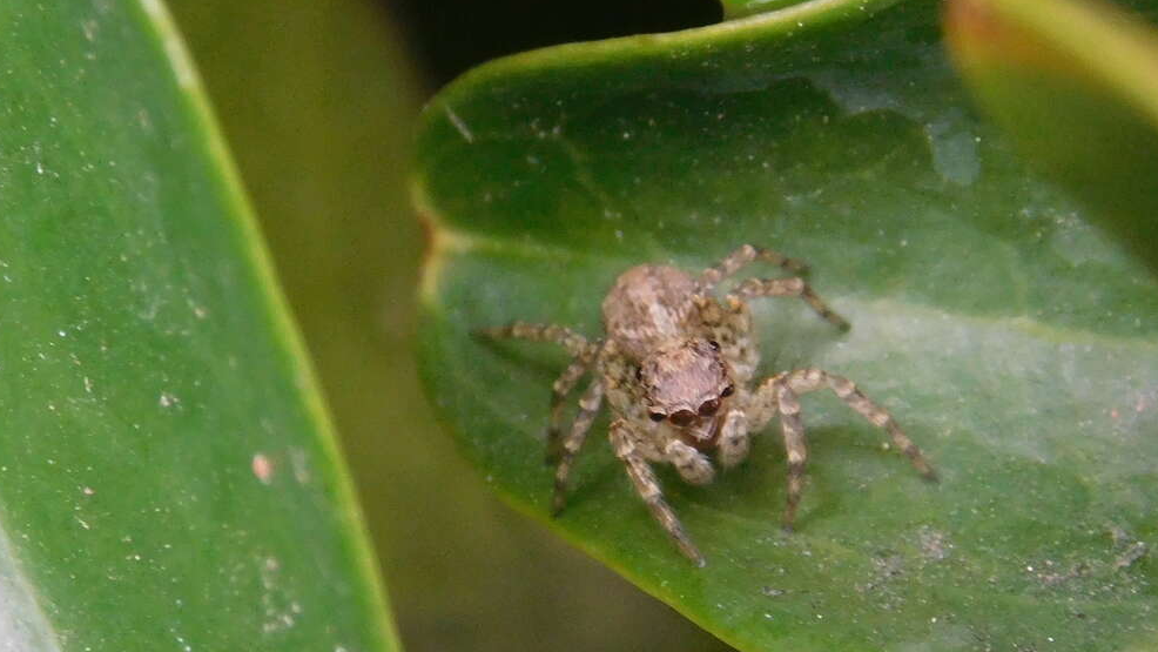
**what length is the jumping spider located at column 689, row 381**
It's 16 mm long.

